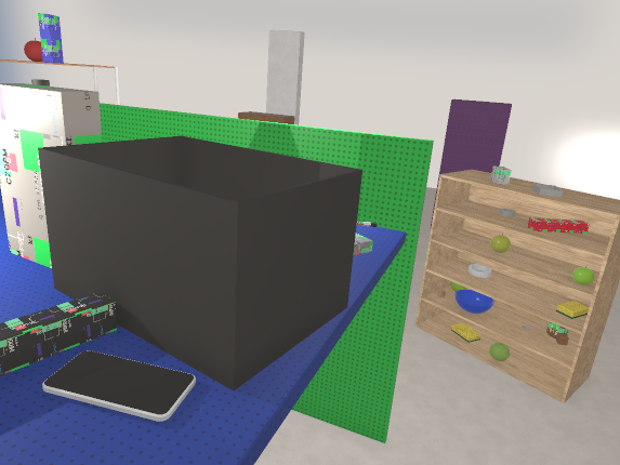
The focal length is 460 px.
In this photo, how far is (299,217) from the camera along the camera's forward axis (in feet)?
1.766

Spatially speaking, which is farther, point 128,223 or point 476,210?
point 476,210

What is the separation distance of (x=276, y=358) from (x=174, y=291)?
0.153 metres

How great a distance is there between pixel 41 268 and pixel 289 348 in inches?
18.60

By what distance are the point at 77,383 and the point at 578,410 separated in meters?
1.801

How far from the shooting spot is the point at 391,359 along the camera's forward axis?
1.377 m

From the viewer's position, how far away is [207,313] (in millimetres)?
506

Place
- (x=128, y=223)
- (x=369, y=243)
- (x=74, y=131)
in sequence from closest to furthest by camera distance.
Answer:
(x=128, y=223) < (x=74, y=131) < (x=369, y=243)

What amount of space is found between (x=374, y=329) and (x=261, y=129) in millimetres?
683

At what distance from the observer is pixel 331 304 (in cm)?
66.8

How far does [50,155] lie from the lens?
618 millimetres

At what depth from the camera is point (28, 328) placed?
1.704 ft

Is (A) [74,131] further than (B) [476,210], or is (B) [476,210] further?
(B) [476,210]

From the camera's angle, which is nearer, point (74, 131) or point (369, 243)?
point (74, 131)

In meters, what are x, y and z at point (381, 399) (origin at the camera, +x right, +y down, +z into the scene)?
(0.223, 0.521, 1.430)

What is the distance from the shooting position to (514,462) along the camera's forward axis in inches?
56.78

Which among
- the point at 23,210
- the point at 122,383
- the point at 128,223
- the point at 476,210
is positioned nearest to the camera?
the point at 122,383

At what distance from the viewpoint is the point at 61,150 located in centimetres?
65.6

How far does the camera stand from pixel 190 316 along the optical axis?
524mm

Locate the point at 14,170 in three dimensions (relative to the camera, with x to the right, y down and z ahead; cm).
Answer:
(-49.2, -10.3, 74.6)

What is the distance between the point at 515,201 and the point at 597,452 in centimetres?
98.3

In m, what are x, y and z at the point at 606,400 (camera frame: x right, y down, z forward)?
(1.130, 0.641, 1.771)

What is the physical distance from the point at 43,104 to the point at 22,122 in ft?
0.225
